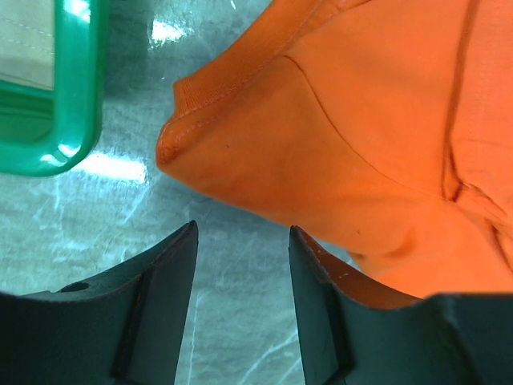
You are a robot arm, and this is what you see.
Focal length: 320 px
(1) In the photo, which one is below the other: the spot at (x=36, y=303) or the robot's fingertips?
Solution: The spot at (x=36, y=303)
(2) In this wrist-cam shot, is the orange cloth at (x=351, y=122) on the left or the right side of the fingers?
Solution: Right
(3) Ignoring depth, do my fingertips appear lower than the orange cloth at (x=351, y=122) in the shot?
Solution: Yes
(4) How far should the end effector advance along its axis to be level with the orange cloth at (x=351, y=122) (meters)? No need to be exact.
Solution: 0.05 meters
